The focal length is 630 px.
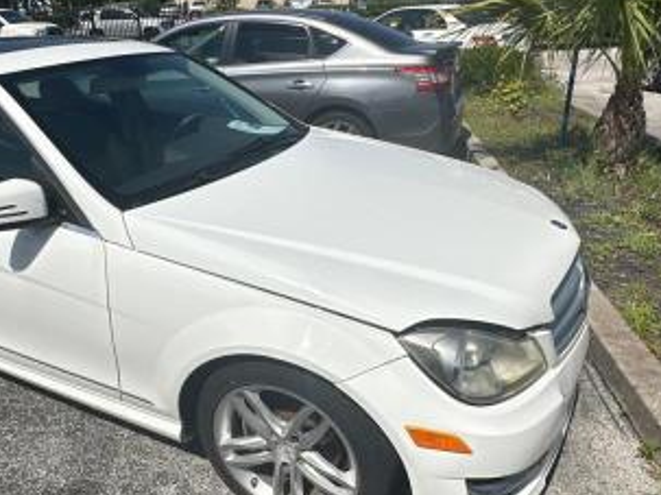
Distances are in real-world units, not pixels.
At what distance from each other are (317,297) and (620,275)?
104 inches

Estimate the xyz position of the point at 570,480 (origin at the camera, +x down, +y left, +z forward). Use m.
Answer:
(0.90, -0.91, 2.56)

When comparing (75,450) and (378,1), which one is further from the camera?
(378,1)

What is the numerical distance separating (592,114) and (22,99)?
26.7 feet

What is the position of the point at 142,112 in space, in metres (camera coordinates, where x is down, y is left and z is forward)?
(-0.61, 0.86, 2.77)

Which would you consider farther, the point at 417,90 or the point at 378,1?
the point at 378,1

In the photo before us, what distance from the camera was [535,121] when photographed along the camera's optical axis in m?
8.44

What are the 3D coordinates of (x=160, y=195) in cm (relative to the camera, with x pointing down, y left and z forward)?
(-19, 64, 227)

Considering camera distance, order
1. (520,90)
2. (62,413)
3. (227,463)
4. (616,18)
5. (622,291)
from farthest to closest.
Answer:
(520,90)
(616,18)
(622,291)
(62,413)
(227,463)

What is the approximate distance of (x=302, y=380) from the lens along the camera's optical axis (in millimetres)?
1962

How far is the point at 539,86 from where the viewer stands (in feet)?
33.6

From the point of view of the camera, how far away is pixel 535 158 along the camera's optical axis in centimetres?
652

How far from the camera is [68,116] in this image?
8.09 ft

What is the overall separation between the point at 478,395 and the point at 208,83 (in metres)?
2.18

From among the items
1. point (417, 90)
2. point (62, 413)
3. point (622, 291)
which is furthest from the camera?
point (417, 90)

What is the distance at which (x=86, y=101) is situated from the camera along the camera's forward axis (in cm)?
262

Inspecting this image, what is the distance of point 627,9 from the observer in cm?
472

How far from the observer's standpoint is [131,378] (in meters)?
2.27

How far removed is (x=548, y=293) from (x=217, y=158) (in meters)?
1.40

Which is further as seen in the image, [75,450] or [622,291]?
[622,291]

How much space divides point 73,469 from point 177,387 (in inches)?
29.9

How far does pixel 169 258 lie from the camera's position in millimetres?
2053

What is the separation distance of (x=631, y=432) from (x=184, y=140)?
2.28 meters
